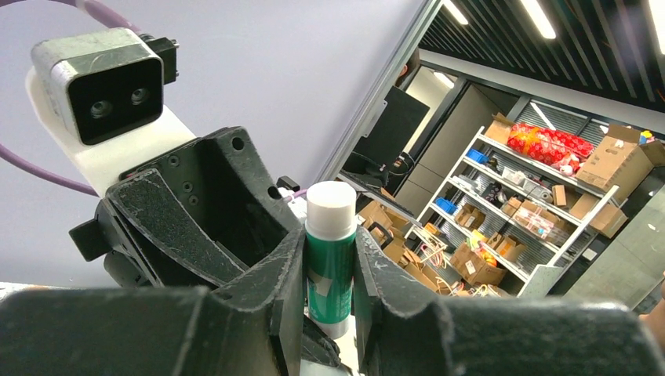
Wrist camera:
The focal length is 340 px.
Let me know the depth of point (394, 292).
83 millimetres
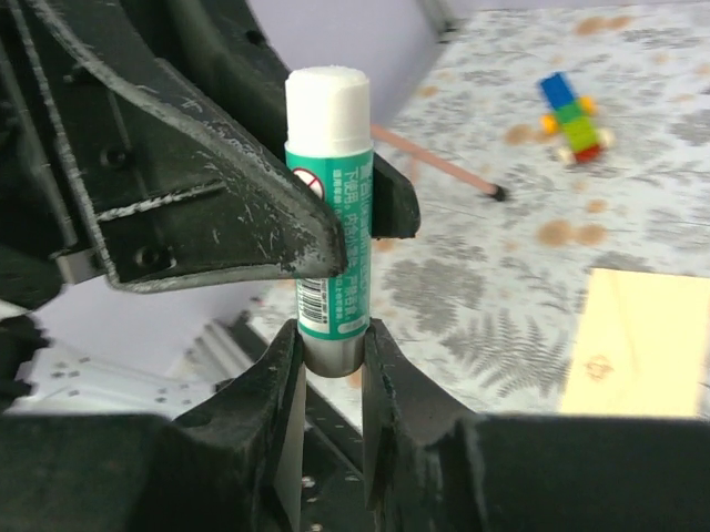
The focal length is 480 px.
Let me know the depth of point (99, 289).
741 millimetres
